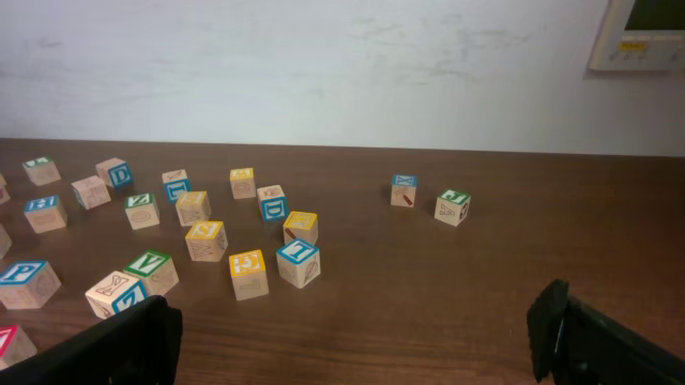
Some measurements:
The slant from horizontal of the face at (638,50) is 88 deg.
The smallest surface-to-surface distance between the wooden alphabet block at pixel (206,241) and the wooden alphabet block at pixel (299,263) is 7.2 cm.
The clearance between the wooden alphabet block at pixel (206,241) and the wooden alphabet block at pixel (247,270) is 3.7 cm.
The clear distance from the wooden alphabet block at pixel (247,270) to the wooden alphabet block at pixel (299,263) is 1.3 cm.
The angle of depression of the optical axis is 30 deg.
